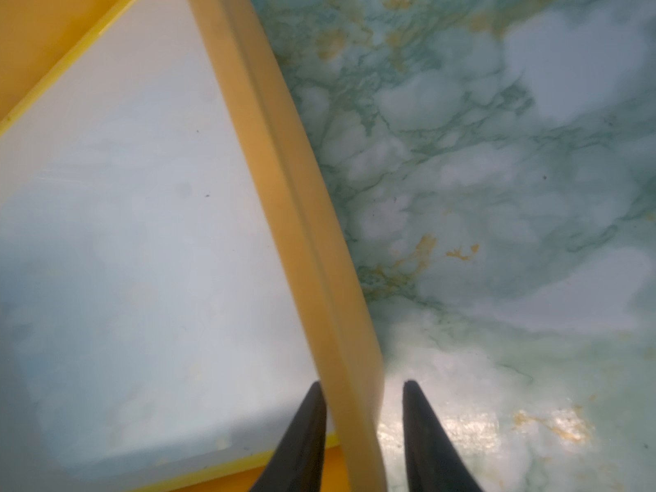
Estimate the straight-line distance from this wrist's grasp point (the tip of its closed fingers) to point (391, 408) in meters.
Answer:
0.04

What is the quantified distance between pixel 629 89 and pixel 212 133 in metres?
0.17

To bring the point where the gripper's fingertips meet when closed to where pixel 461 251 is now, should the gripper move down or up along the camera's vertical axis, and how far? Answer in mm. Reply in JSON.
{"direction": "up", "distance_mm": 47}

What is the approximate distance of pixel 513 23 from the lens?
10.0 cm

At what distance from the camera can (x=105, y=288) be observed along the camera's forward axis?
16.8 centimetres

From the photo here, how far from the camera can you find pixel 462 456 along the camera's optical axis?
0.392ft

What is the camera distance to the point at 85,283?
17.3 centimetres

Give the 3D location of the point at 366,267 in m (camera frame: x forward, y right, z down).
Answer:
(0.128, 0.019, 0.009)

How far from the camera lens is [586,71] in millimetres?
93

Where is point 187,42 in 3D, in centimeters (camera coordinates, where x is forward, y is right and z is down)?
(14.4, -6.9, -9.6)

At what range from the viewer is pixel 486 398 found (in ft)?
0.37

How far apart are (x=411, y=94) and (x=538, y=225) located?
73 millimetres

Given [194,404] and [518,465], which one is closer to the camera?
[518,465]

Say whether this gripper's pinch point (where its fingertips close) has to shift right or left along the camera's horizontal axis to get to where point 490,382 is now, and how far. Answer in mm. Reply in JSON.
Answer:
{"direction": "right", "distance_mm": 60}

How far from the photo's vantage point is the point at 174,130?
14.9 centimetres

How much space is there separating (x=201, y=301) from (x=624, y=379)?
7.33 inches

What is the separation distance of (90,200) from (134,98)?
59mm

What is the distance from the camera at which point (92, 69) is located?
16.3 centimetres

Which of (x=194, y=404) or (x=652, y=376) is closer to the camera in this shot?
(x=652, y=376)

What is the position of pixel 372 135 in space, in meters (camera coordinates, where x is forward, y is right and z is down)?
(0.123, 0.021, -0.047)

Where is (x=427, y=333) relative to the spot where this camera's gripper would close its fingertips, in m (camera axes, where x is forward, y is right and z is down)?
(0.025, 0.035, -0.013)

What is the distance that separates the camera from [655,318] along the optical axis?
0.09 metres

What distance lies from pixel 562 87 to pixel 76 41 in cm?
24.1

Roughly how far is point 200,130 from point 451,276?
0.453 feet

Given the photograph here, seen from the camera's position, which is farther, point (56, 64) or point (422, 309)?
point (56, 64)
